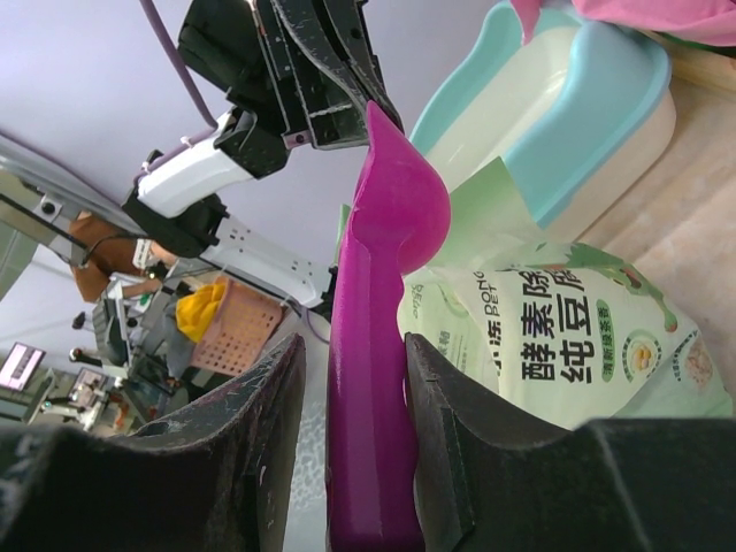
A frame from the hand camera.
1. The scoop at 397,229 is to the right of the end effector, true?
Yes.
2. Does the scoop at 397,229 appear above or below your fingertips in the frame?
Above.
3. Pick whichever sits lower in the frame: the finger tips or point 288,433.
Point 288,433.
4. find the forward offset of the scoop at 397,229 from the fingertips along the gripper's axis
5 centimeters.
